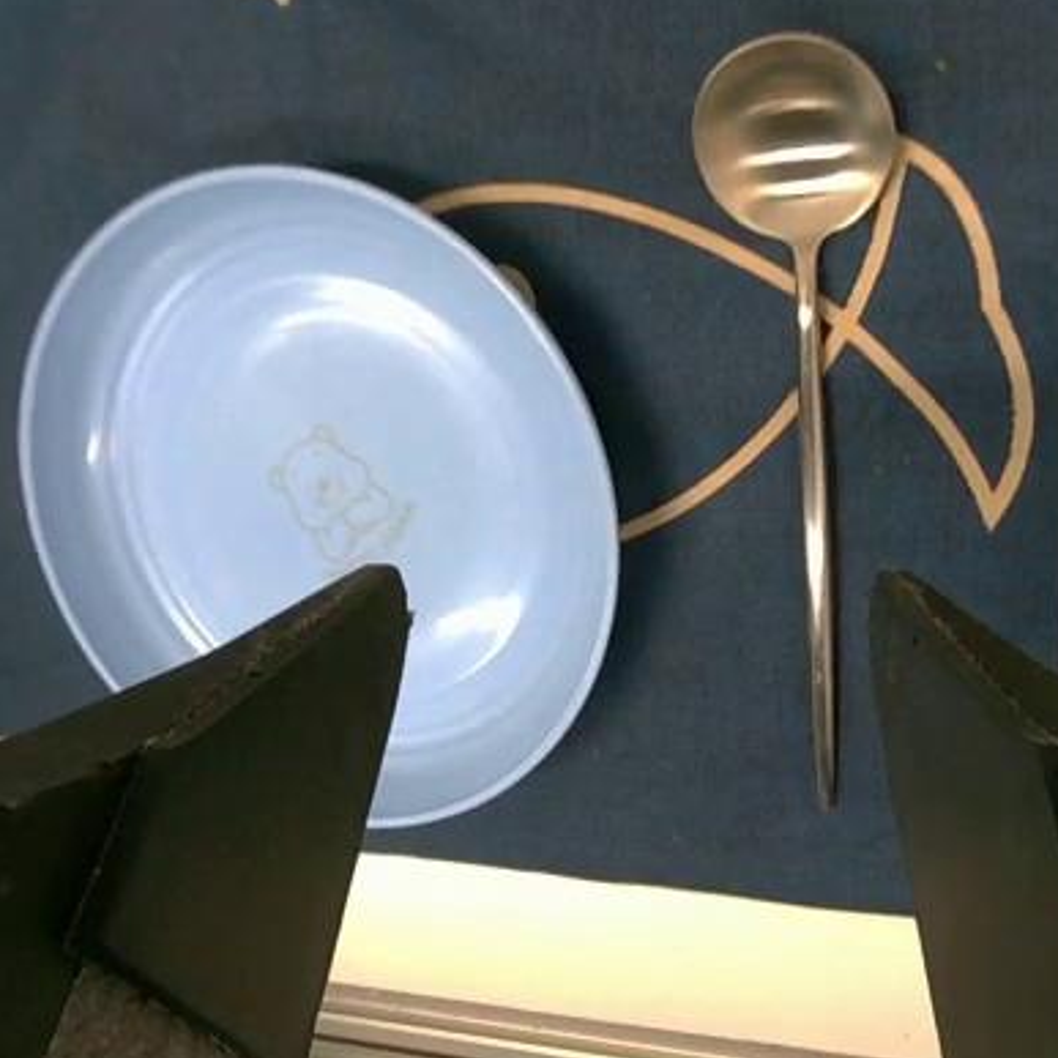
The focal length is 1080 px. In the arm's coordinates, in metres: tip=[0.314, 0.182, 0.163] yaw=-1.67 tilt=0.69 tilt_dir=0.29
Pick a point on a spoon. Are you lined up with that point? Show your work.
Spoon: pixel (810, 466)
Going straight down, the gripper lands at: (822, 405)
Offset right in the image ~ -0.002 m
Offset up in the image ~ -0.017 m
Image right, in the arm's axes = (cos(yaw), sin(yaw)) = (cos(-1.67), sin(-1.67)) = (-0.099, -0.995)
Image up, in the arm's axes = (-sin(yaw), cos(yaw)) = (0.995, -0.099)
Move = offset right * image right + offset up * image up = -0.002 * (-0.099, -0.995) + (-0.017) * (0.995, -0.099) = (-0.017, 0.004) m
New position = tip + move = (0.314, 0.182) + (-0.017, 0.004) = (0.297, 0.186) m
Distance to move = sqrt((-0.017)**2 + 0.004**2) = 0.017 m
Lined up (within 0.02 m)? 0.017 < 0.02, so yes
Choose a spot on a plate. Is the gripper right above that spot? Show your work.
Plate: pixel (293, 466)
Going straight down, the gripper lands at: (822, 405)
Offset right in the image ~ -0.165 m
Offset up in the image ~ -0.028 m
Image right, in the arm's axes = (cos(yaw), sin(yaw)) = (cos(-1.67), sin(-1.67)) = (-0.099, -0.995)
Image up, in the arm's axes = (-sin(yaw), cos(yaw)) = (0.995, -0.099)
Move = offset right * image right + offset up * image up = -0.165 * (-0.099, -0.995) + (-0.028) * (0.995, -0.099) = (-0.012, 0.167) m
New position = tip + move = (0.314, 0.182) + (-0.012, 0.167) = (0.302, 0.349) m
Distance to move = sqrt((-0.012)**2 + 0.167**2) = 0.167 m
Lined up (within 0.02 m)? 0.167 >= 0.02, so no
